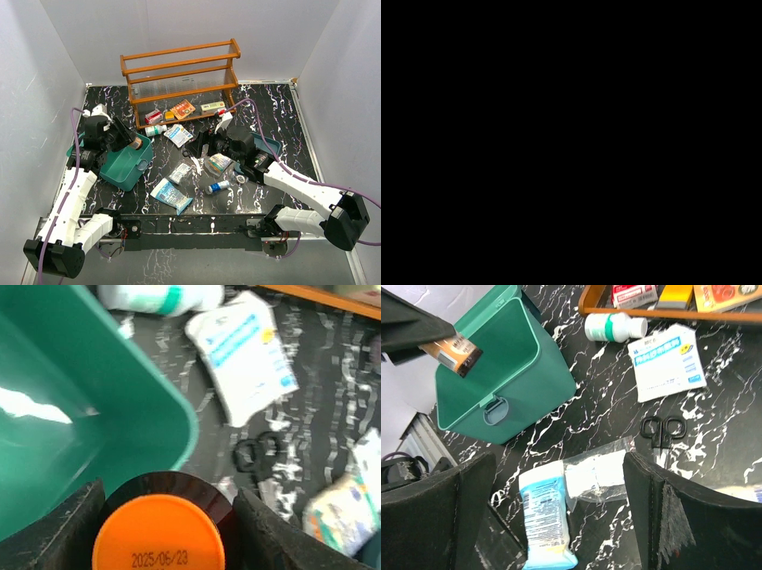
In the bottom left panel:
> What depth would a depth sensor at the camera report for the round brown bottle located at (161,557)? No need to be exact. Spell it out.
ten centimetres
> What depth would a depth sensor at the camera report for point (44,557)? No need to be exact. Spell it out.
eight centimetres
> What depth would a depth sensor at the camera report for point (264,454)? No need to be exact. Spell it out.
forty-four centimetres
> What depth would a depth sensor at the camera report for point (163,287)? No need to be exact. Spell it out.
thirty-three centimetres
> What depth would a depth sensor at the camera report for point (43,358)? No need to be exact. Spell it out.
thirty-two centimetres
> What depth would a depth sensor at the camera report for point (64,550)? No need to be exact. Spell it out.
nine centimetres
